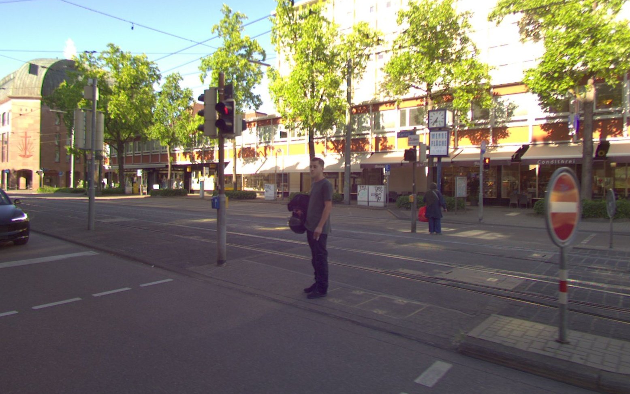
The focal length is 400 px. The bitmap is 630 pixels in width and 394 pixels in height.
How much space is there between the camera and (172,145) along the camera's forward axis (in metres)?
45.3

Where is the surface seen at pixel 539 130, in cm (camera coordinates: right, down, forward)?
(1361, -397, 2554)

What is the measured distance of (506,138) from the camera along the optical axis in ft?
87.4

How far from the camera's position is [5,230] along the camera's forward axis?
834cm

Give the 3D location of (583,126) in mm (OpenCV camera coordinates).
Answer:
(15303, -3979, 24230)

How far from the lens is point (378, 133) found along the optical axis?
3340 centimetres

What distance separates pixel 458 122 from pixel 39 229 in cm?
2540

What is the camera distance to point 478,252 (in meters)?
9.04

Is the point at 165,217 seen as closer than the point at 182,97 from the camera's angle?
Yes

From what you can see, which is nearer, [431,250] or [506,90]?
[431,250]

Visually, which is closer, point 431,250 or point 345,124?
point 431,250

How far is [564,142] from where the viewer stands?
24.8 metres

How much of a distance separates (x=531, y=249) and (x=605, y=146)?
20095mm

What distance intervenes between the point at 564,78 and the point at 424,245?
15.5 m

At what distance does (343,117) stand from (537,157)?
1270cm

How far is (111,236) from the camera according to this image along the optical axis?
9.84 metres

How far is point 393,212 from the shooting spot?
2333 centimetres

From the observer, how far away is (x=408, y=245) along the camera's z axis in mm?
9771

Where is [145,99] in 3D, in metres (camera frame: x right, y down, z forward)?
(-23.56, -13.14, 53.98)

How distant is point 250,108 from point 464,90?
2212 cm

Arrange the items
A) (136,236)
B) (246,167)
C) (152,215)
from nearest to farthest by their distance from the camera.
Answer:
(136,236) → (152,215) → (246,167)

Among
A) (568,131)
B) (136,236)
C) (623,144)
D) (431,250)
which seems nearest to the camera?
(431,250)

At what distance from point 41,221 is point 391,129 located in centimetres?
2464
